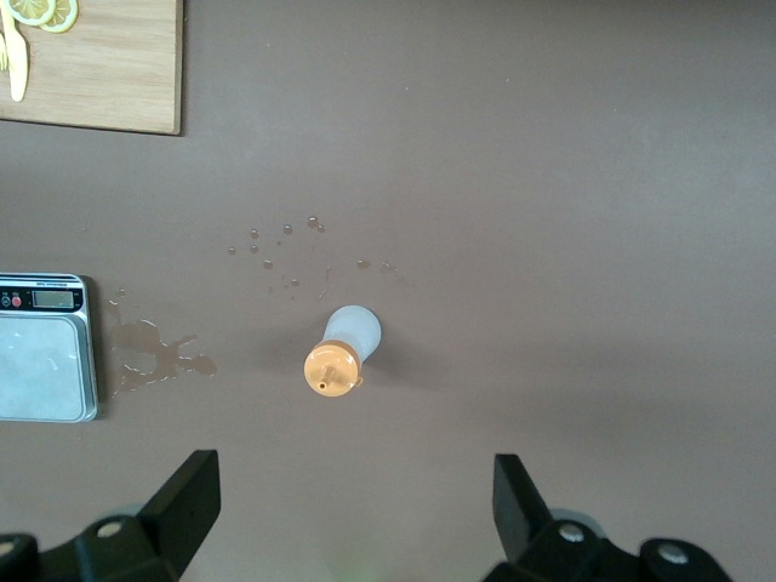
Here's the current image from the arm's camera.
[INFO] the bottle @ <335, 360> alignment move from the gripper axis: left by 1.6 in, down by 1.5 in
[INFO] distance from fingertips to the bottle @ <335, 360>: 11.5 in
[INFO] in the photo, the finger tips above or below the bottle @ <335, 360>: below
